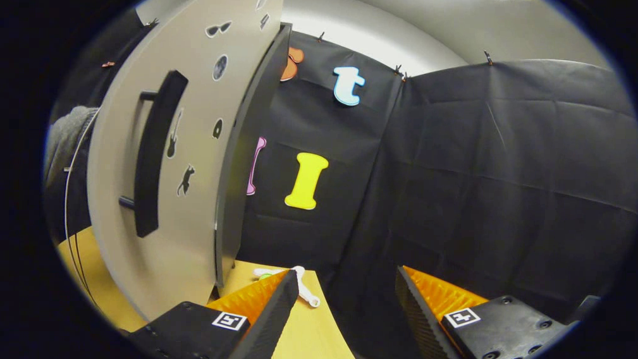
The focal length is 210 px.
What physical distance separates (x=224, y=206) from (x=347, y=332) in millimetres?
1170

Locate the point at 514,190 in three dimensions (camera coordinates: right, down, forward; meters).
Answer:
(0.638, 0.043, 0.436)

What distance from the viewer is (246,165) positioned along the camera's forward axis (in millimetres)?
602

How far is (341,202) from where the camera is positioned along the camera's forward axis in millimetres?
1075

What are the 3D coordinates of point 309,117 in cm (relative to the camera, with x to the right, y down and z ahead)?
(-5.2, -34.3, 94.8)

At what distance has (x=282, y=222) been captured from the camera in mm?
1014

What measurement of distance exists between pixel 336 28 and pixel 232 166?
1.177 m

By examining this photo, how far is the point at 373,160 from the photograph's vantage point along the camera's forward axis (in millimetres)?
1073

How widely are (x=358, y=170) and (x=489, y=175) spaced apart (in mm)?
659

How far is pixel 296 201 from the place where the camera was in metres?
1.013

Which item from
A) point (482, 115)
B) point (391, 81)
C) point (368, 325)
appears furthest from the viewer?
point (391, 81)

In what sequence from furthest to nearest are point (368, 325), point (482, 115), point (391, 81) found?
point (391, 81) > point (368, 325) > point (482, 115)

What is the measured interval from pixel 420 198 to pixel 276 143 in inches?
27.97

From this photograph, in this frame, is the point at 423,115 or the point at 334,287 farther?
the point at 334,287

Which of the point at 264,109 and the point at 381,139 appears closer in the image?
the point at 264,109

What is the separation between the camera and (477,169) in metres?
0.579

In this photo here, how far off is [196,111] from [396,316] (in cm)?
107.3

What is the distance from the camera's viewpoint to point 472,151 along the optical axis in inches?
23.88

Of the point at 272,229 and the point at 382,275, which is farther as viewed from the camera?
the point at 272,229

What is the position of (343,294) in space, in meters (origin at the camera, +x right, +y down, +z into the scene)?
(0.127, 0.786, 1.039)

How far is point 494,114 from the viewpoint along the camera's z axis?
20.84 inches

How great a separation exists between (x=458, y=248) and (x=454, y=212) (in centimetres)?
15.9

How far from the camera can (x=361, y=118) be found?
3.324 ft
